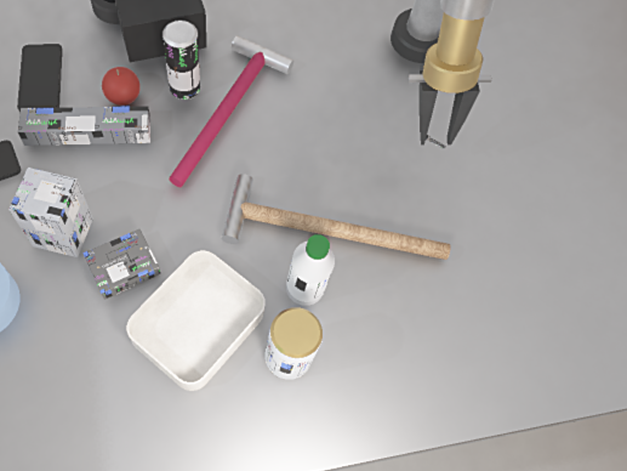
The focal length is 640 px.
Less than 1.4 metres between the lens and the hammer seen at (229, 102)?
(A) No
(B) Yes

B

Less than 0.8 metres between the lens and the box seen at (84, 125)?
(A) Yes
(B) No

B

Less than 0.64 metres between the lens and the phone seen at (40, 77)?
(A) No
(B) Yes

A

